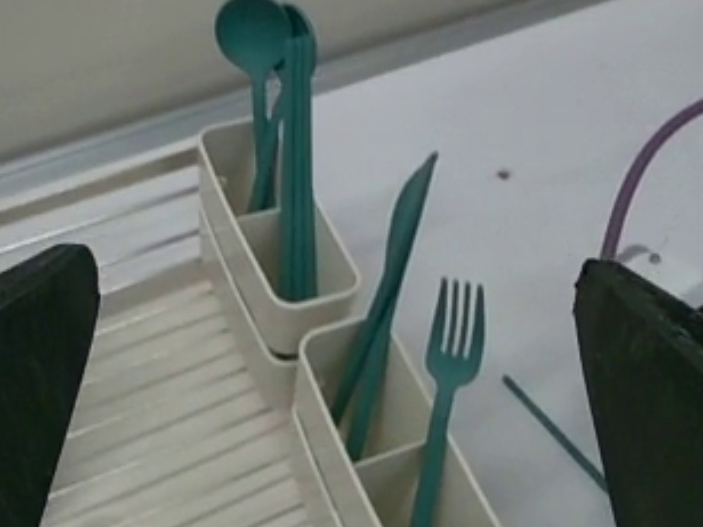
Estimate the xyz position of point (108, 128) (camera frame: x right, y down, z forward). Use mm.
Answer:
(-204, -113, 748)

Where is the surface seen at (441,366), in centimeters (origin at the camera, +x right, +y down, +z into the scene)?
(3.7, 4.1, 37.4)

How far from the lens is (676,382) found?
0.10m

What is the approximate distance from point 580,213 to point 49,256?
580mm

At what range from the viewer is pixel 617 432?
0.13 metres

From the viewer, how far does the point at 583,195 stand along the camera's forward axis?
0.68 meters

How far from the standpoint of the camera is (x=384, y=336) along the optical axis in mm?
406

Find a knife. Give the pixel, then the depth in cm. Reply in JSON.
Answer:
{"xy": [402, 240], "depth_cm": 38.6}

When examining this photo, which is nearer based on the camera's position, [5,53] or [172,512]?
[172,512]

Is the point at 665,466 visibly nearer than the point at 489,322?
Yes

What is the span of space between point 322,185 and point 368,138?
6.3cm

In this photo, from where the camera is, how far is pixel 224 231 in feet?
1.52

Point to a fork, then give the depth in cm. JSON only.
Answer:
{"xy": [441, 357], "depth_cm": 37.4}

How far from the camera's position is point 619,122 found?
2.398ft

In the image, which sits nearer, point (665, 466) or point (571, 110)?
point (665, 466)

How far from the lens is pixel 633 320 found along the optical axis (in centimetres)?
11.7

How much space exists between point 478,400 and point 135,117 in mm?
379

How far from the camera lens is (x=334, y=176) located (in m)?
0.70

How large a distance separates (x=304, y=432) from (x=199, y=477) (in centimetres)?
14.5
